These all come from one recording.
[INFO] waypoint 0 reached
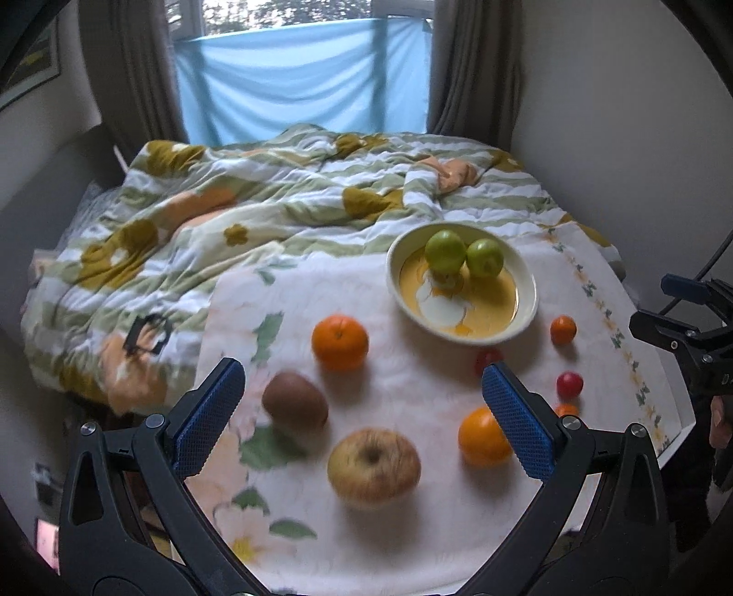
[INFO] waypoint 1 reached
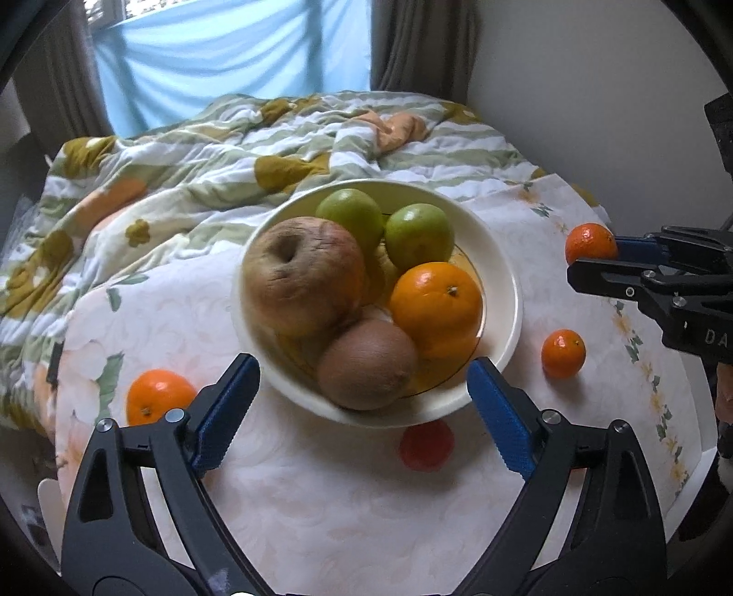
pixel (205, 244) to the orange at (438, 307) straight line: 49 cm
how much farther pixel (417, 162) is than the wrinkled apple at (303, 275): 54 cm
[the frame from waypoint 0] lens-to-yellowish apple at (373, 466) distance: 17 cm
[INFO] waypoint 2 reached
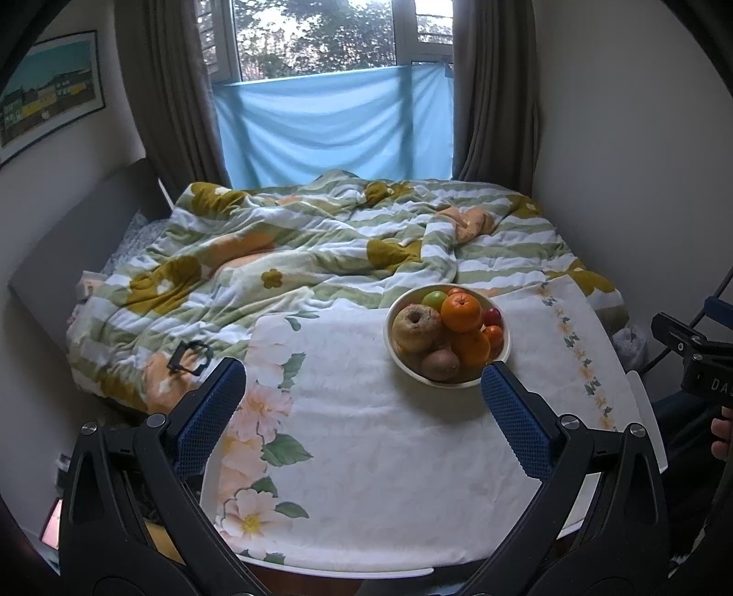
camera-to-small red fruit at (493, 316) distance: 41 cm
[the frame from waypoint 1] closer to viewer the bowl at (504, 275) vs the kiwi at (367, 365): The kiwi
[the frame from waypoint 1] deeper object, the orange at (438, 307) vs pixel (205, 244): Pixel (205, 244)
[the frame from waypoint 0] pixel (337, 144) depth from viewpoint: 104 cm
